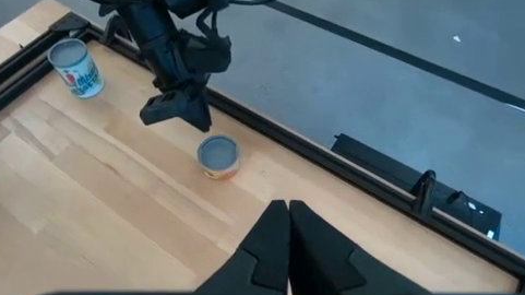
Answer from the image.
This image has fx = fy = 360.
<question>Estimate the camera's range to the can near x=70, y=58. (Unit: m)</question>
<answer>roughly 0.603 meters</answer>
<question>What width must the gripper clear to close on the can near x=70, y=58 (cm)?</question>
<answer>roughly 6.1 centimeters</answer>
